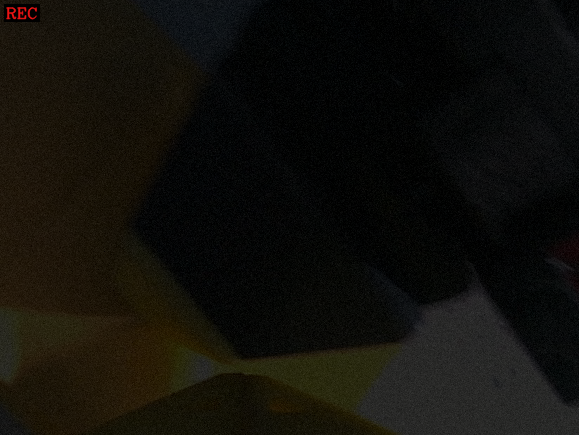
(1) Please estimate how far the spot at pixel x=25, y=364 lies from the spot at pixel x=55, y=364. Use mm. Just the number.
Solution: 7
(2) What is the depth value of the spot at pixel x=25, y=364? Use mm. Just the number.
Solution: 126
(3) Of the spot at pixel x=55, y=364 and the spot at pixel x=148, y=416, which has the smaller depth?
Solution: spot at pixel x=148, y=416
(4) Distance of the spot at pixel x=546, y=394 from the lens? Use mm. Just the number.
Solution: 177
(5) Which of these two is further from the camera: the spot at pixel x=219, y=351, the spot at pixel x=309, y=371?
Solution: spot at pixel x=309, y=371
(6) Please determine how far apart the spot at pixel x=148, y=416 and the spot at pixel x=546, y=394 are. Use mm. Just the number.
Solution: 144
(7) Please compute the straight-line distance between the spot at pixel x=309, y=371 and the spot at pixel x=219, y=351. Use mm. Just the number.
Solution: 48
